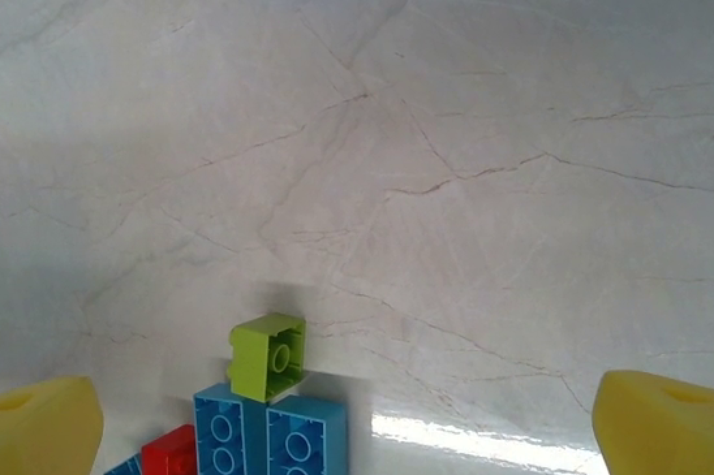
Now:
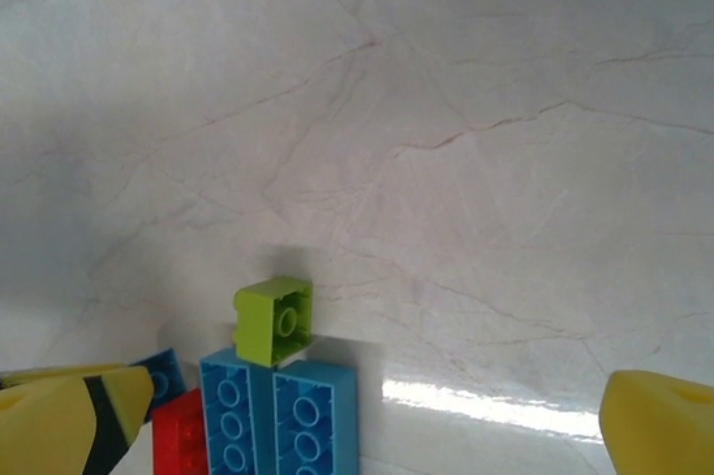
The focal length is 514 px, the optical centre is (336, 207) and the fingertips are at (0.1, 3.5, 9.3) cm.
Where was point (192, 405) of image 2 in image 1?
[182, 439]
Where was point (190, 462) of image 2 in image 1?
out of view
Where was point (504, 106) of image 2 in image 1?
[488, 156]
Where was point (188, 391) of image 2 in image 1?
[179, 426]
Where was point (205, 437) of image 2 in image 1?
[196, 473]
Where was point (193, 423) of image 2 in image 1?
[183, 457]
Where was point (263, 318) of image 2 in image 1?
[258, 354]
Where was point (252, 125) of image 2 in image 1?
[249, 167]
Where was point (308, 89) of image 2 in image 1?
[304, 135]
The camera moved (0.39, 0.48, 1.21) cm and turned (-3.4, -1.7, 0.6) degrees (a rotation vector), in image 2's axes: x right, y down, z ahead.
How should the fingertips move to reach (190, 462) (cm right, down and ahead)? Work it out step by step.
In image 1: out of view, so can't triangulate
Estimated depth: about 25.3 cm
Right of the camera = (x - centre x) * depth / focal length = (190 - 336) * 25.3 / 514 = -7.2 cm
Down from the camera = (y - centre y) * depth / focal length = (462 - 207) * 25.3 / 514 = 12.6 cm
From the fingertips = (right, down, depth) - fingertips = (-7.2, 12.6, 25.3) - (0.1, 3.5, 9.3) = (-7.3, 9.1, 16.0) cm
Would the fingertips close on that exact spot? no
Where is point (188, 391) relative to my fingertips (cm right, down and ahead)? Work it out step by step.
In image 1: (179, 426)
Lens distortion: small
Corrected for the turn = (179, 426) rotated by (3.4, 1.7, -0.6) degrees = (201, 391)
Shift in x = 201 - 188 = 13 px
Pixels from centre = 201 - 336 = -135 px
Depth = (focal length * move right - pixels from centre * move ahead) / shift = (514 * 0.39 - (-135) * 1.21) / 13 = (200.46 - (-163.35)) / 13 = 363.81 / 13 = 28.0 cm
Right of the camera = (x - centre x) * depth / focal length = (188 - 336) * 28.0 / 514 = -8.1 cm
Down from the camera = (y - centre y) * depth / focal length = (391 - 207) * 28.0 / 514 = 10.0 cm
From the fingertips = (right, down, depth) - fingertips = (-8.1, 10.0, 28.0) - (0.1, 3.5, 9.3) = (-8.2, 6.5, 18.7) cm
Would the fingertips close on that exact spot? no
